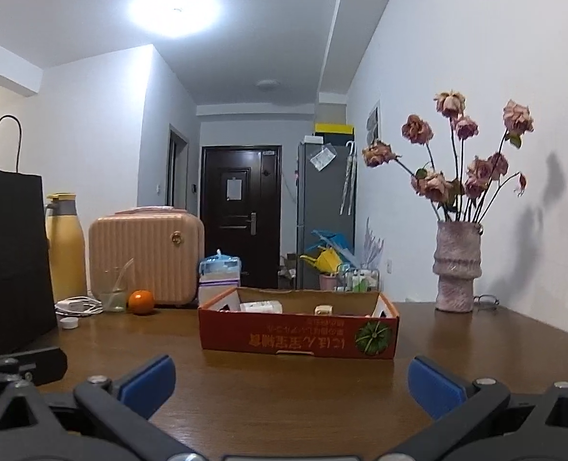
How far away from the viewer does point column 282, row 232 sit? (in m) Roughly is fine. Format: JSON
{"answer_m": 5.1}
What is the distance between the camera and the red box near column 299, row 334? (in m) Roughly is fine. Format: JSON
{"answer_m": 0.5}
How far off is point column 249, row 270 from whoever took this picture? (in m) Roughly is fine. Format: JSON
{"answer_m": 5.1}
